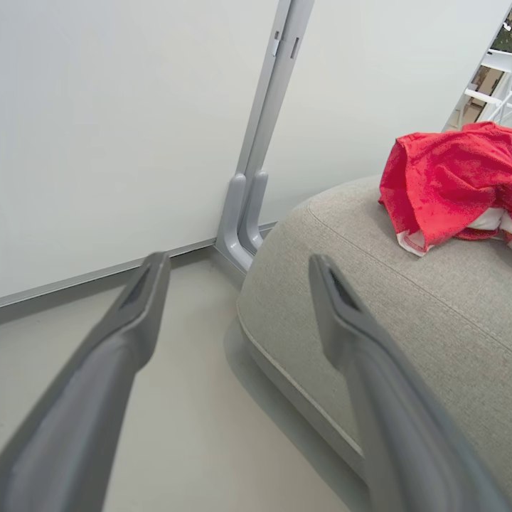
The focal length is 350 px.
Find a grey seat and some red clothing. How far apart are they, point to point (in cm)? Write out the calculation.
Grey seat: pixel (485, 340), depth ≈ 32.9 cm
Red clothing: pixel (485, 184), depth ≈ 37.8 cm
Offset across the image ≈ 16.5 cm
Depth offset = 37.8 - 32.9 = 4.9 cm
Distance = sqrt(offset across the image^2 + depth offset^2) = sqrt(16.5^2 + 4.9^2) = 17.2 cm
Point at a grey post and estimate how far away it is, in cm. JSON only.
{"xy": [265, 143], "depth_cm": 73.3}
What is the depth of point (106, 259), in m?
0.64
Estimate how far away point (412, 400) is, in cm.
6.4
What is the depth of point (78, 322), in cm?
62.7
